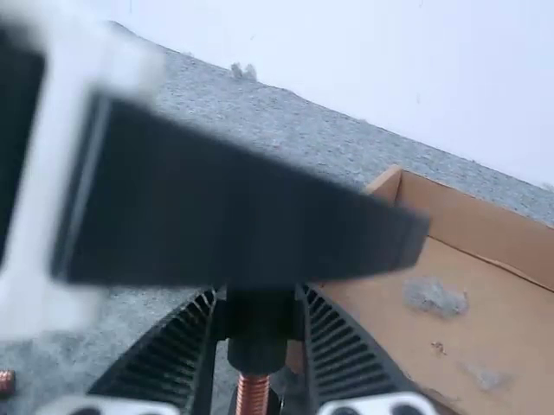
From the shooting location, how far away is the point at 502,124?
352mm

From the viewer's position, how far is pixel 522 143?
351 mm

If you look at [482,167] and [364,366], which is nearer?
[364,366]

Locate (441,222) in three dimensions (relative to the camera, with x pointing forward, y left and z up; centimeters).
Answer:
(26.3, -11.3, -1.3)

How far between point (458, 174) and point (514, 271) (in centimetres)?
12.8

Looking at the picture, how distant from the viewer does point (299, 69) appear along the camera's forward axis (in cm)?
43.4

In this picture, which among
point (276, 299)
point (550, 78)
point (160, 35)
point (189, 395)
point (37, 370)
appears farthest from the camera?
point (160, 35)

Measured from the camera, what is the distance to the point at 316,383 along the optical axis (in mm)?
82

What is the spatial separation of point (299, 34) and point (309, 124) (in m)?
0.103

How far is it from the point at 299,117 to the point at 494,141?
0.183 meters

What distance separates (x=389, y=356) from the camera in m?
0.087

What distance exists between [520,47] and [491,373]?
10.52 inches

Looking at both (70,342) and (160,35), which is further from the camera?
(160,35)

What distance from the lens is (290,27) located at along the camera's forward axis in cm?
41.8

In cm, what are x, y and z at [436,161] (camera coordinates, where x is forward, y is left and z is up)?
(36.8, -15.2, 4.0)

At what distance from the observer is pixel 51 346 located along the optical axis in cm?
17.1

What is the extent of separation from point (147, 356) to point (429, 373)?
0.482 ft

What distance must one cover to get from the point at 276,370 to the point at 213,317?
0.092 feet

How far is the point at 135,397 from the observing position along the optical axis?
0.076 metres

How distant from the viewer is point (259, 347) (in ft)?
0.374

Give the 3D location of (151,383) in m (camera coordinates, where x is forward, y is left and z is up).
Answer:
(0.081, 0.025, -0.037)

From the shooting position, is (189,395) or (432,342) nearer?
(189,395)

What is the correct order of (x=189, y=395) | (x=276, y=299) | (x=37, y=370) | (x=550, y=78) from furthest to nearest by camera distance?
1. (x=550, y=78)
2. (x=37, y=370)
3. (x=276, y=299)
4. (x=189, y=395)
